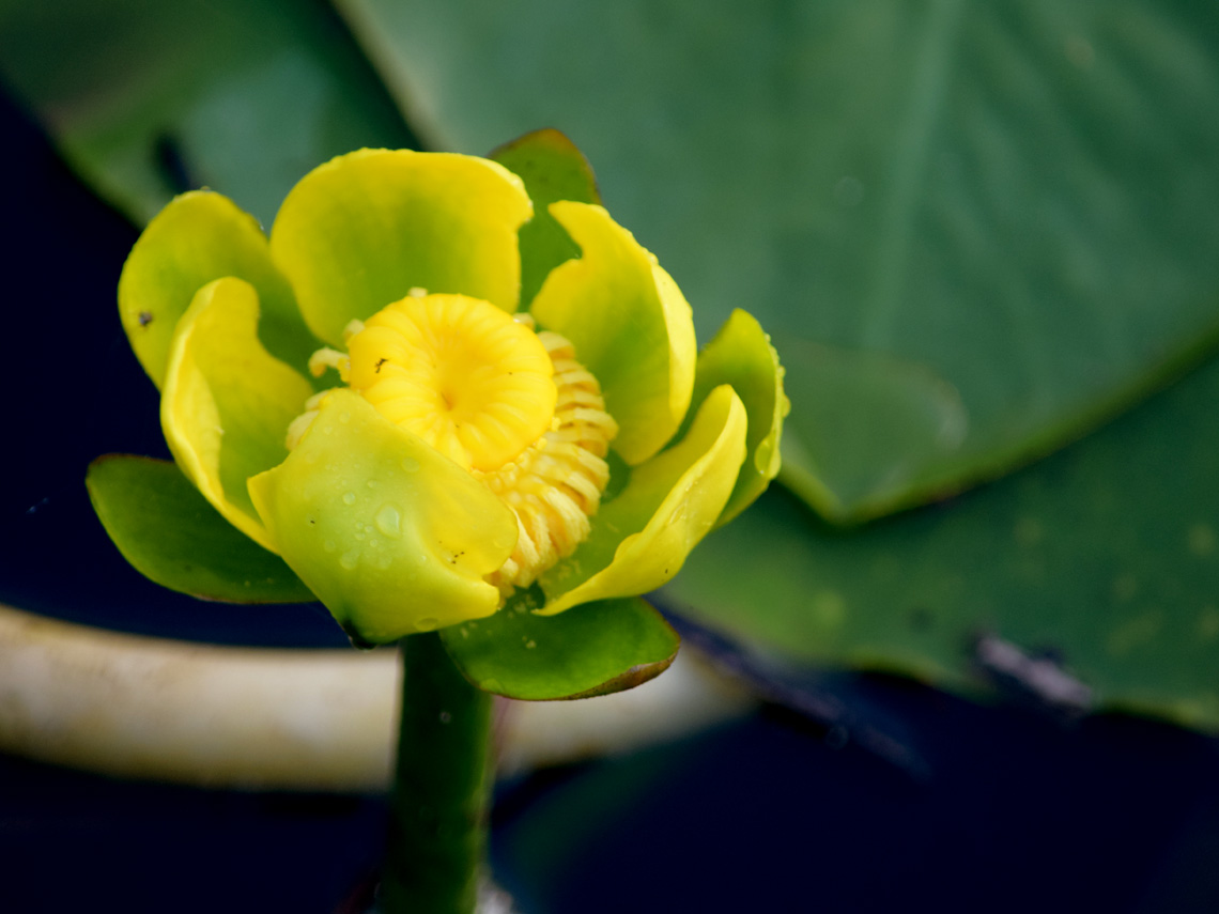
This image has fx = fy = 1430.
For a 1 inch opening, is the yellow water lily flower narrow enough? Answer yes or no. no
